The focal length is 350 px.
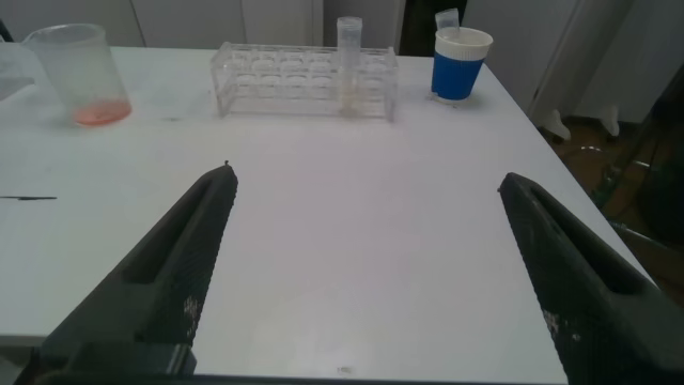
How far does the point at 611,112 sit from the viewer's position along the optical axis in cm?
176.0

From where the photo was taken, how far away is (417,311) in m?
0.268

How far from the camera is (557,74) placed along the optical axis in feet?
4.968

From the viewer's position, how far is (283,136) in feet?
1.450

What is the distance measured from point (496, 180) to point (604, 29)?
166.9 cm

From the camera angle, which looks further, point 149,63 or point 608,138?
point 608,138

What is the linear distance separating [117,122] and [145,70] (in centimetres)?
17.3

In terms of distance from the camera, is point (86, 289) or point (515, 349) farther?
point (86, 289)

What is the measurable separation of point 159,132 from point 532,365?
0.462 m

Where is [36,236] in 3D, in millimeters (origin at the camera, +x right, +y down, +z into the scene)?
(-275, 37, 312)

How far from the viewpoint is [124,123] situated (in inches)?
17.96

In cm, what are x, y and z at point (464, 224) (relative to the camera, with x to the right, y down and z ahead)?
(12.2, 2.7, 33.8)

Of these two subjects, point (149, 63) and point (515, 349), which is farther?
point (149, 63)

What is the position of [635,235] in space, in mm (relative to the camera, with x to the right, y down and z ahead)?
(964, 129, 1116)

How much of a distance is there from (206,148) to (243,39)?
1.088 meters

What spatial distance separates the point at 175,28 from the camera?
4.301 feet

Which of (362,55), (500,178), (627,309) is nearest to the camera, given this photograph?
(627,309)

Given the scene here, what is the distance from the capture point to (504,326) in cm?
26.2

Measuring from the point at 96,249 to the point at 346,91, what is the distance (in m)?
0.333

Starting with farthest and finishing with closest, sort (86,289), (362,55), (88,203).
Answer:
1. (362,55)
2. (88,203)
3. (86,289)

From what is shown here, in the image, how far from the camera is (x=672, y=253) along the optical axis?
117.2cm

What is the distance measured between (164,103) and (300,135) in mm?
219

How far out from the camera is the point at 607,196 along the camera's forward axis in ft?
3.485
